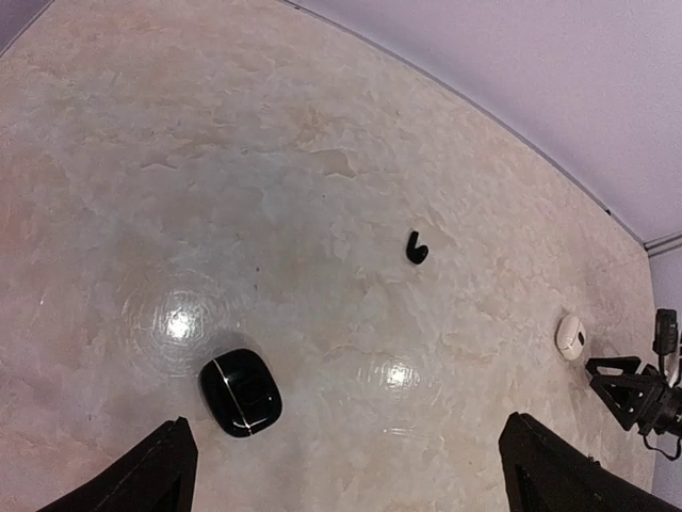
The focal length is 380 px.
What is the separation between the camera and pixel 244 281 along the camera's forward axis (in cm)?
25.7

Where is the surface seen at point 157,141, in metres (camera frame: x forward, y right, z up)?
(0.255, -0.141, 0.088)

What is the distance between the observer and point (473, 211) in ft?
1.27

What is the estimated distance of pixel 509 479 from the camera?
0.279 ft

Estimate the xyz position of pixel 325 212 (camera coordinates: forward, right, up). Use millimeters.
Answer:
(303, -13, 36)

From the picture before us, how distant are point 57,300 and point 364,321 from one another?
22.5cm

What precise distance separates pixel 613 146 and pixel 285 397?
0.61 m

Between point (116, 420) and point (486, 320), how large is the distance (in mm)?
328

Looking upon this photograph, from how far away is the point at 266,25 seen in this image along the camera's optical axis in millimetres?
341

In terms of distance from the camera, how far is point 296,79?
33.4cm

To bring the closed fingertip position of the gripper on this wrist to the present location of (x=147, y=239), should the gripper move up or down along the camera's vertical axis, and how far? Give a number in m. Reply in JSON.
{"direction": "up", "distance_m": 0.063}

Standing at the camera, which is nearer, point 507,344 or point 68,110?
point 68,110

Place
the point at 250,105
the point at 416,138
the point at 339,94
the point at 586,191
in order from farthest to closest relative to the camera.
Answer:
the point at 586,191, the point at 416,138, the point at 339,94, the point at 250,105

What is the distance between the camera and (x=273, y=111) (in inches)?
12.22

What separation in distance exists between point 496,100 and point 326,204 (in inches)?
13.74

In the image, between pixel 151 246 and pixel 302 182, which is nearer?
pixel 151 246

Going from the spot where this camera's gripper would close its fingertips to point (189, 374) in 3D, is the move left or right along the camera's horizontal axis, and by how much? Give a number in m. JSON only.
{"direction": "left", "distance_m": 0.100}

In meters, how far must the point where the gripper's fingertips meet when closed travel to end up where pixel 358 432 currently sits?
0.18

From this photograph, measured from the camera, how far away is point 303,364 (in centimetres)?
25.8

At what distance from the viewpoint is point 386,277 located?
12.24 inches

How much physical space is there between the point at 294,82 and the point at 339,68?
63 mm

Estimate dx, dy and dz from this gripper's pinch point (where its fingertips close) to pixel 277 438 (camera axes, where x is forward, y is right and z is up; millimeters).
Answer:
(139, -45, -73)

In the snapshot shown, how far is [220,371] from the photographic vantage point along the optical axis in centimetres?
21.1

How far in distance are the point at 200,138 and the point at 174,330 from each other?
0.487 ft

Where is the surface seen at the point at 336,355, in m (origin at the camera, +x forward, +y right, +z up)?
(0.271, -0.004, -0.073)

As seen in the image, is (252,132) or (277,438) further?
(252,132)

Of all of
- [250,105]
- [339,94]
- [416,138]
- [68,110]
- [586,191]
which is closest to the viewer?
[68,110]
